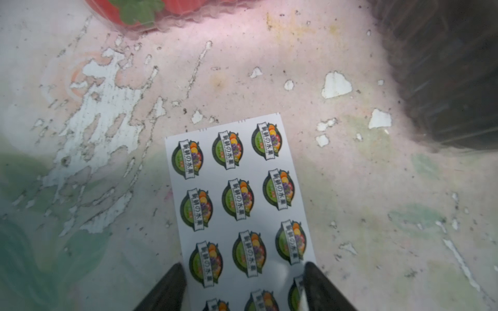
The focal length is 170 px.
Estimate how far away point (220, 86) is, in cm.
11.2
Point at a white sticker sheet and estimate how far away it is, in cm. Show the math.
Position in the image: (246, 244)
Endpoints: (178, 228), (304, 209)
Size in pixels = sqrt((304 - 178)^2 + (228 - 209)^2) = 127 px
Real size: about 7.3 cm
Depth = focal length * real size / size in pixels = 170 * 7.3 / 127 = 9.8 cm
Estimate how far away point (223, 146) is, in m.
0.11
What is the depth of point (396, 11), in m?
0.11
